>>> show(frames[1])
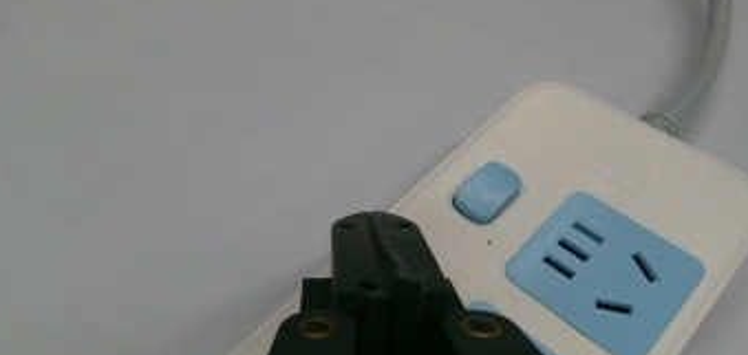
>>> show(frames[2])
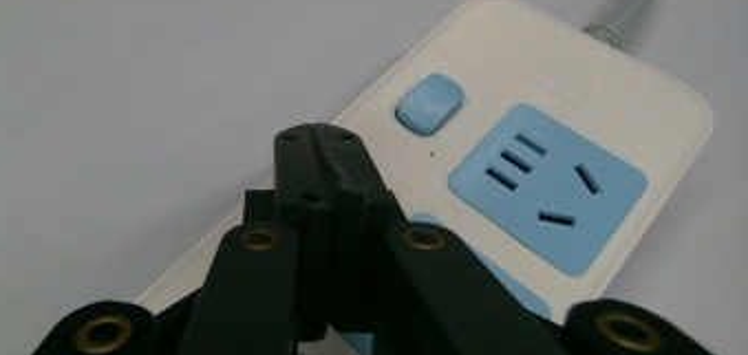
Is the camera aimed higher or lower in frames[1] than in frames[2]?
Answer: higher
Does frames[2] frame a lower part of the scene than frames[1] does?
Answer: yes
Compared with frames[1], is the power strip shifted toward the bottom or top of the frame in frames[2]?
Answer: top
